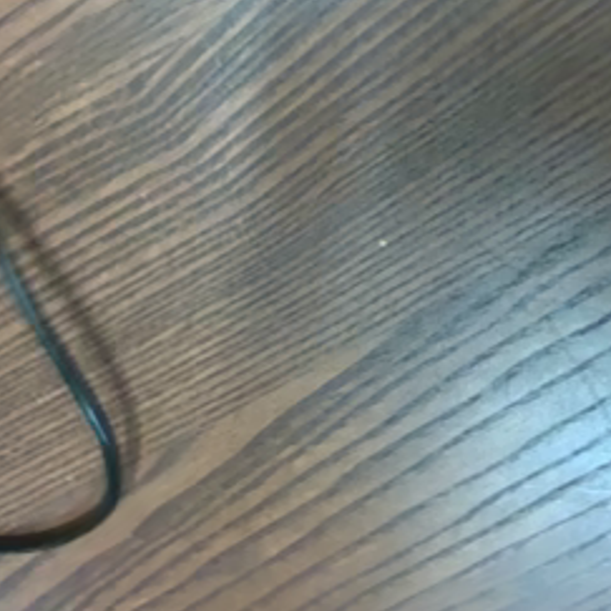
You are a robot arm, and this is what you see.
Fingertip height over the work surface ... 4.7 inches
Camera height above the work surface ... 7.7 inches
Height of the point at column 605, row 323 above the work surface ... 0.0 inches
